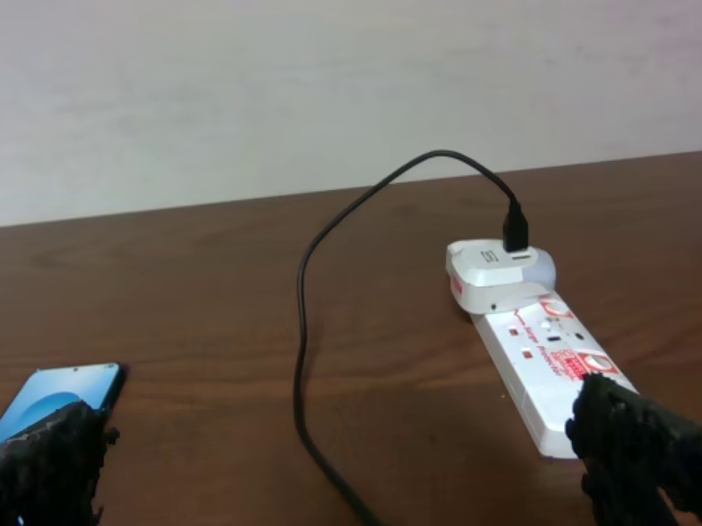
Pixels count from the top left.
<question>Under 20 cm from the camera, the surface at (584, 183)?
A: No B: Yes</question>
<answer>A</answer>
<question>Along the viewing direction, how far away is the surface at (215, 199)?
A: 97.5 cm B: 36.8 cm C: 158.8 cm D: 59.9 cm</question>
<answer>D</answer>
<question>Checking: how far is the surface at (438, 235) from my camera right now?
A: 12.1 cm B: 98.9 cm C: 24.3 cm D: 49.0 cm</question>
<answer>D</answer>
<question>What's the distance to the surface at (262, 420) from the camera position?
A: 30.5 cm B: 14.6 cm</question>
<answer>A</answer>
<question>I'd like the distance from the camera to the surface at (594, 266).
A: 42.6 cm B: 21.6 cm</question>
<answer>A</answer>
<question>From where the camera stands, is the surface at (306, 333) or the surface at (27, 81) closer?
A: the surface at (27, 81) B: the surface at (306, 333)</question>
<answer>B</answer>
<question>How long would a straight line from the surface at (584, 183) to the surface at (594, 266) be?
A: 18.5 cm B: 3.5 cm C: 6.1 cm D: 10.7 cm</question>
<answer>A</answer>
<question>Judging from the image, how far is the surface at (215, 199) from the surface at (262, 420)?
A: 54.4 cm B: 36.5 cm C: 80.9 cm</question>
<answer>B</answer>
